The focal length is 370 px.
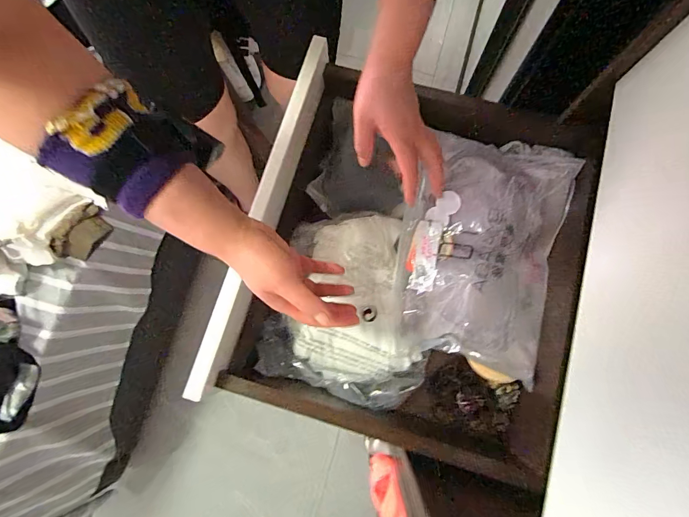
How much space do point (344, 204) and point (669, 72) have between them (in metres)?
0.387

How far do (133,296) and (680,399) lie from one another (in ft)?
3.013

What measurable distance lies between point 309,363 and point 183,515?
3.038 ft

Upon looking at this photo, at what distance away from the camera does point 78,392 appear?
2.476 ft

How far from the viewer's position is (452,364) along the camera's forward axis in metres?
0.521

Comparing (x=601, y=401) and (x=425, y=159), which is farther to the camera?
(x=425, y=159)

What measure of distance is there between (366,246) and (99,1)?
0.498 meters

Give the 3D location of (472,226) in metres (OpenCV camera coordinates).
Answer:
(0.182, -0.045, 0.516)

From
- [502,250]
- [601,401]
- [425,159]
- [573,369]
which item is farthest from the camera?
[502,250]

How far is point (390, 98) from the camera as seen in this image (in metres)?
0.377

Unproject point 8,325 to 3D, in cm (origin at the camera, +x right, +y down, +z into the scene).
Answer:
(-56.2, 11.2, 62.8)

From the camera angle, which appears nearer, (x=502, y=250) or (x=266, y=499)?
(x=502, y=250)

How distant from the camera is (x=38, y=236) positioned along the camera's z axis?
2.001 feet

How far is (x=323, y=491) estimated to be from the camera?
103.0 centimetres

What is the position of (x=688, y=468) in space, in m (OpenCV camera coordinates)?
(0.201, 0.122, 0.214)

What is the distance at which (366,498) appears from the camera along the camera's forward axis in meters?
1.027

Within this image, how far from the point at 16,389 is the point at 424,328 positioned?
2.248 ft

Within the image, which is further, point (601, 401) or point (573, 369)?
point (573, 369)

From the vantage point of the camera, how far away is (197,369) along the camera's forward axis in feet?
1.342

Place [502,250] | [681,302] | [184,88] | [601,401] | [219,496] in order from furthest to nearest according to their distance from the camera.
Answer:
[219,496], [184,88], [502,250], [601,401], [681,302]

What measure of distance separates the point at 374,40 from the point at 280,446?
104.3cm

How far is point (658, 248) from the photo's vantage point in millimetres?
292

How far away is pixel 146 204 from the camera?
303 millimetres
